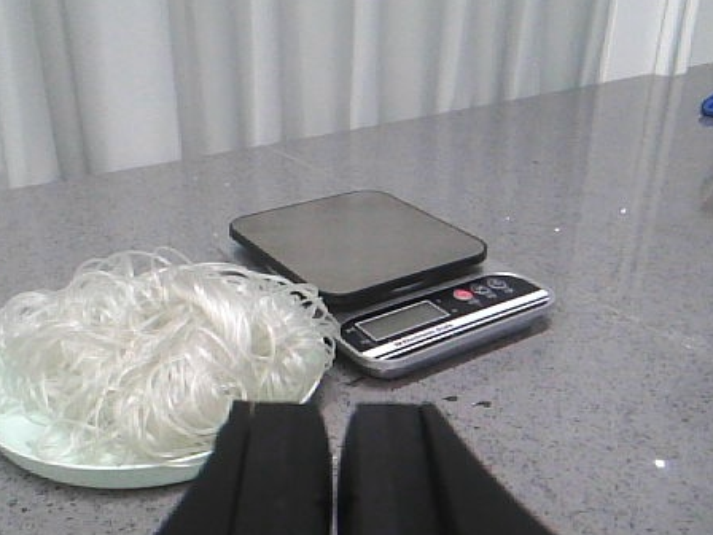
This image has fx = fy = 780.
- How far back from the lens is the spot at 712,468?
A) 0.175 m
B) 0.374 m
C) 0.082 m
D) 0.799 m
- B
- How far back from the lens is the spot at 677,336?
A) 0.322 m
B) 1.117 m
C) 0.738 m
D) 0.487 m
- D
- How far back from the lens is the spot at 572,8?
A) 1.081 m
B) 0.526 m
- A
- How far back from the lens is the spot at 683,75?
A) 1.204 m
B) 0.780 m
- A
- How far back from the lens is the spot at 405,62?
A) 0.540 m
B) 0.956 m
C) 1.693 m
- B
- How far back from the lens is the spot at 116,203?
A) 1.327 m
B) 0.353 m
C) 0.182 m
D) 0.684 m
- D
